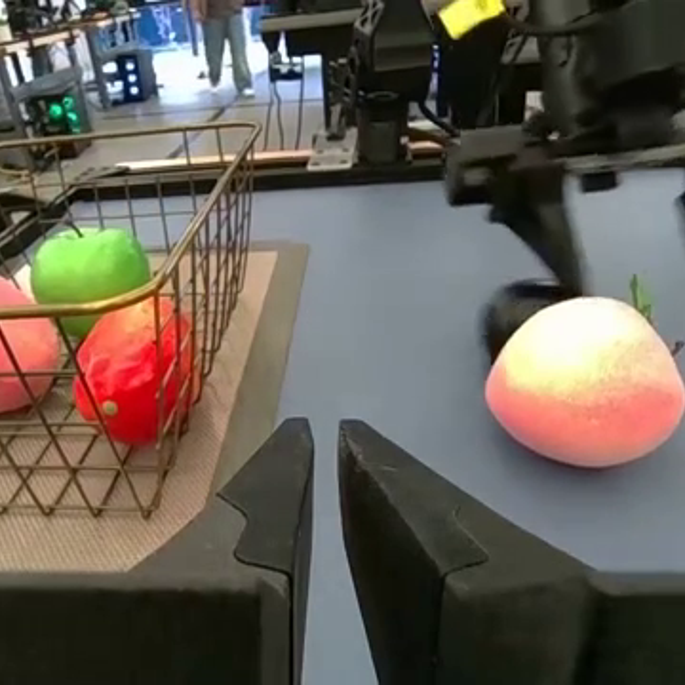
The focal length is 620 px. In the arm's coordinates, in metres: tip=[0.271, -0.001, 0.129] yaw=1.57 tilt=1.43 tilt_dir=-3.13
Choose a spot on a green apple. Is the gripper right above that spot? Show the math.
Green apple: pixel (92, 259)
Going straight down, the gripper lands: below the picture
Error right in the picture ≈ -0.133 m
Error up in the picture ≈ 0.304 m
Picture right, in the arm's axes = (cos(yaw), sin(yaw)) = (cos(1.57), sin(1.57)) = (0.001, 1.000)
Picture up, in the arm's axes = (-sin(yaw), cos(yaw)) = (-1.000, 0.001)
Move = error right × picture right + error up × picture up = -0.133 × (0.001, 1.000) + 0.304 × (-1.000, 0.001) = (-0.304, -0.133) m
New position = tip + move = (0.271, -0.001) + (-0.304, -0.133) = (-0.033, -0.134) m
Length of the move = √((-0.304)² + (-0.133)²) = 0.332 m
Lined up (within 0.02 m)? 0.332 ≥ 0.02, so no
